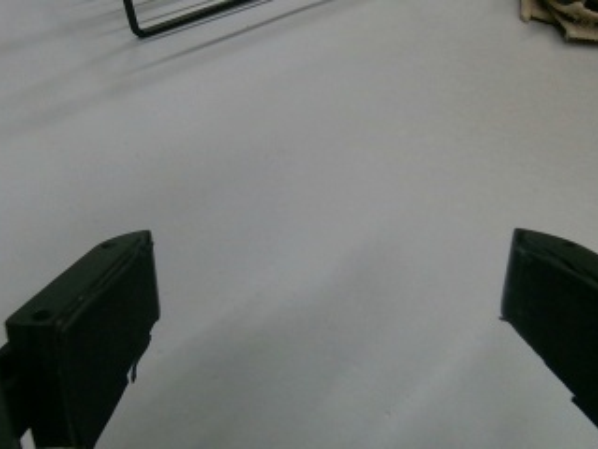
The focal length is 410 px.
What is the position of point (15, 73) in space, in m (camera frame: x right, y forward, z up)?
(-0.142, 0.197, 0.075)

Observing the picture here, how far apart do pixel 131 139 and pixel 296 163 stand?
74 mm

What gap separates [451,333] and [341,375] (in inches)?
1.65

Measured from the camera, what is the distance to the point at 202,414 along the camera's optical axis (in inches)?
4.67

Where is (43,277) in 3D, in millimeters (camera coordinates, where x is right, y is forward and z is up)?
(-89, 138, -19)

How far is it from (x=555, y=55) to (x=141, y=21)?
24.9 centimetres

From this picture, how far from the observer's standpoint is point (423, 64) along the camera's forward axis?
232 millimetres

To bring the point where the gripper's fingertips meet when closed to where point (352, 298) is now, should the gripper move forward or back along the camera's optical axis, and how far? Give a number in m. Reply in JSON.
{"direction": "forward", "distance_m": 0.031}

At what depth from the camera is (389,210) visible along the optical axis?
169 millimetres

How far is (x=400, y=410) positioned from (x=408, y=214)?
0.077 metres

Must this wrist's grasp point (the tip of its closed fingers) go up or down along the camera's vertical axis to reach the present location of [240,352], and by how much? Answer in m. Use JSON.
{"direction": "down", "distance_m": 0.034}

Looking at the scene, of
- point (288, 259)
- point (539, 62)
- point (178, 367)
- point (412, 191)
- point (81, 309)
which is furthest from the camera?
point (539, 62)

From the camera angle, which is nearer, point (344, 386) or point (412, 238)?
point (344, 386)

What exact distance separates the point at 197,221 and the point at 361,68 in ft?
0.430

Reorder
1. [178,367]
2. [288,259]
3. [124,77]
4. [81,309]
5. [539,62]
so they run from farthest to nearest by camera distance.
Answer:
[539,62]
[124,77]
[288,259]
[178,367]
[81,309]

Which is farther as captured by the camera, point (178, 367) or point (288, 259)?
point (288, 259)

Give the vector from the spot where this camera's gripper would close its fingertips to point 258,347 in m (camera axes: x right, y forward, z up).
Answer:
(-0.019, 0.018, -0.032)

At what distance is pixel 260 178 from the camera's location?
6.79 inches

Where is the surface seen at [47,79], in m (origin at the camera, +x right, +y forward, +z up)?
(-0.125, 0.197, 0.072)

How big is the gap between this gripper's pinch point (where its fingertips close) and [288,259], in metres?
0.040

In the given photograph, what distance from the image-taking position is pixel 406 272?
0.502ft

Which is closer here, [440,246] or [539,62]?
[440,246]

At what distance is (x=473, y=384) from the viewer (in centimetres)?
13.1

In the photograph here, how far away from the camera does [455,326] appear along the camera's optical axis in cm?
14.2

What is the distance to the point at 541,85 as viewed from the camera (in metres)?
0.230

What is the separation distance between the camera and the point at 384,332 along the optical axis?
139mm
